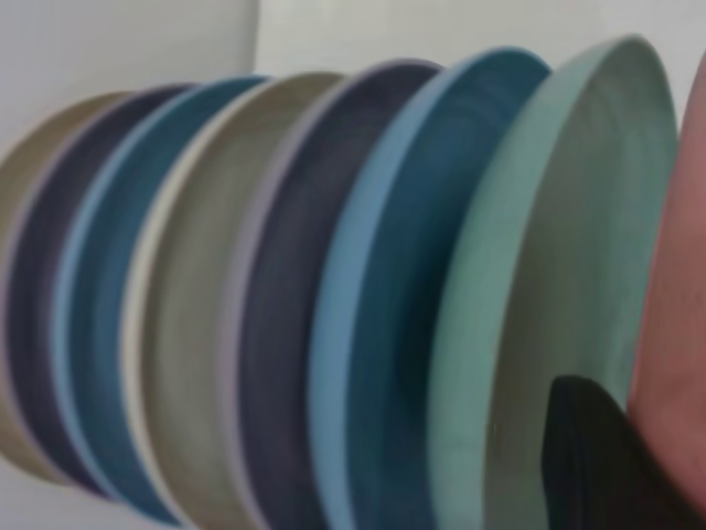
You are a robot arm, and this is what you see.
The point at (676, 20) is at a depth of 228 millimeters.
